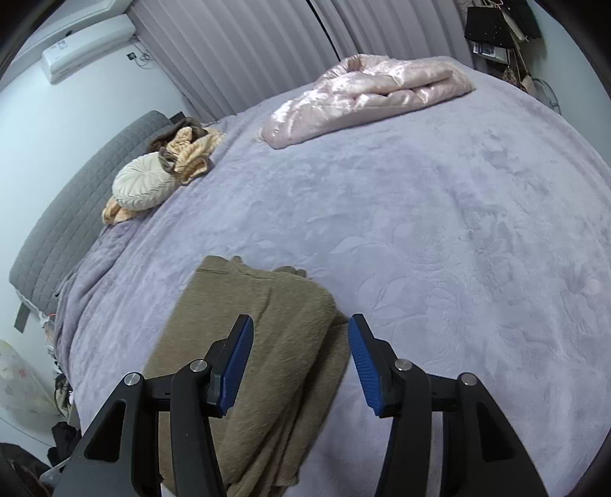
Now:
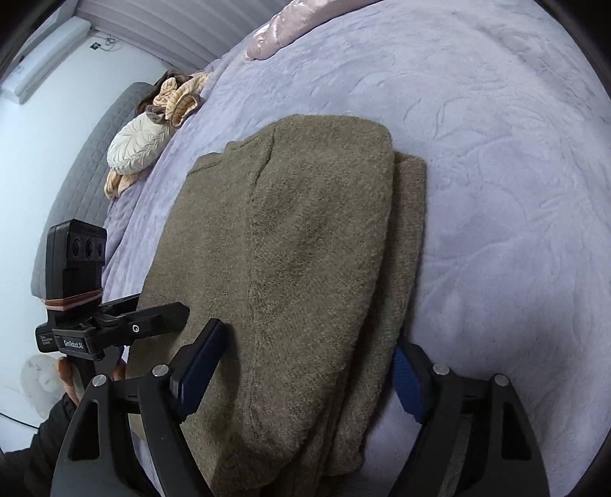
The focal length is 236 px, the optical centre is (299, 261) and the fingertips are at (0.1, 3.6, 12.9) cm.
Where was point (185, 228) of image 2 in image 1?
[194, 320]
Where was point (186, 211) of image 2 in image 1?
[197, 306]
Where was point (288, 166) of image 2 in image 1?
[280, 318]
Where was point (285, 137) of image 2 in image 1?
[279, 290]
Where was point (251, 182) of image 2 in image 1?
[253, 316]
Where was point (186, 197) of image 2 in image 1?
[197, 292]
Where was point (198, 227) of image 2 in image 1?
[204, 324]
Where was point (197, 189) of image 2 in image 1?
[207, 290]
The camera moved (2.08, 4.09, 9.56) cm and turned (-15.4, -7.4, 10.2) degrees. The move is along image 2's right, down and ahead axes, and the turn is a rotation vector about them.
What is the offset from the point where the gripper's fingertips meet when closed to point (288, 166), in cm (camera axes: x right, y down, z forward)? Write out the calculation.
In image 1: (280, 318)
Lens distortion: too large to triangulate
Estimated depth ≈ 11.6 cm
Right of the camera ≈ -0.6 cm
Down from the camera ≈ -4.9 cm
From the fingertips = (right, down, depth) − fingertips = (-0.6, -4.9, 11.6) − (0.1, 3.6, 12.9) = (-0.7, -8.5, -1.3) cm
Is that point where the fingertips would close? no
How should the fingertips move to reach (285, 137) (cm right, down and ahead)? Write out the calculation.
In image 1: (279, 290)
Lens distortion: too large to triangulate
Estimated depth ≈ 13.0 cm
Right of the camera ≈ -0.8 cm
Down from the camera ≈ -7.6 cm
From the fingertips = (right, down, depth) − fingertips = (-0.8, -7.6, 13.0) − (0.1, 3.6, 12.9) = (-0.9, -11.2, 0.1) cm
Is that point where the fingertips would close? no
